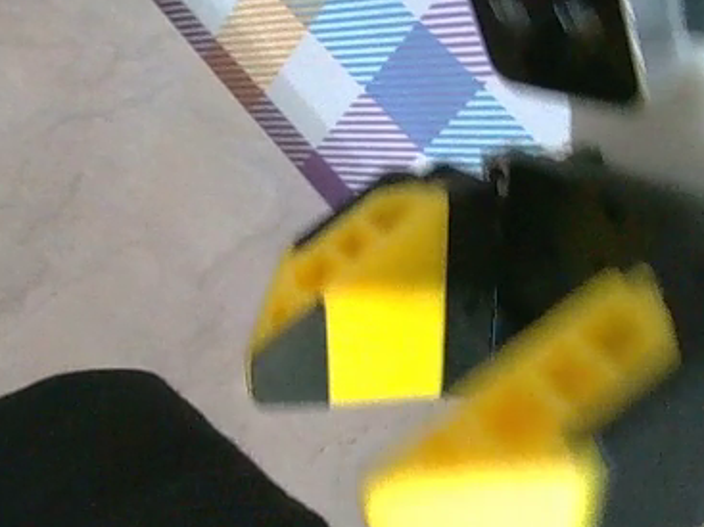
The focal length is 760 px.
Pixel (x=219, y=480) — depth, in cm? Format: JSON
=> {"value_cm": 8.9}
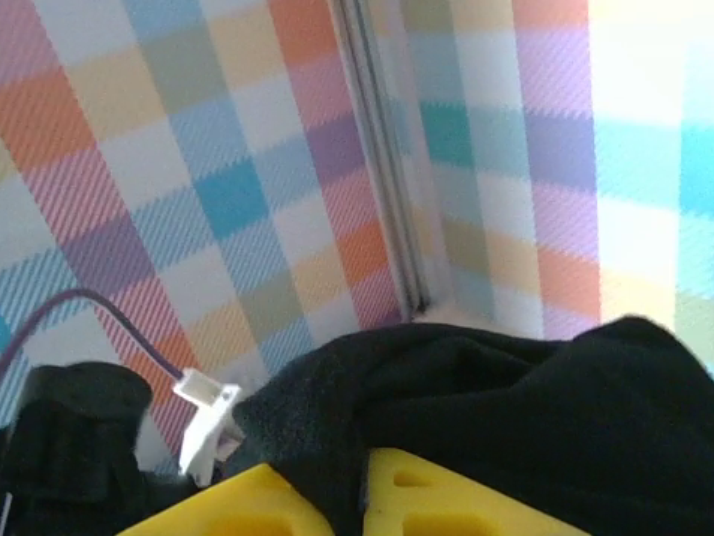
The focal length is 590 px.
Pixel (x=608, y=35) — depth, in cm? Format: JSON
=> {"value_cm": 54.1}
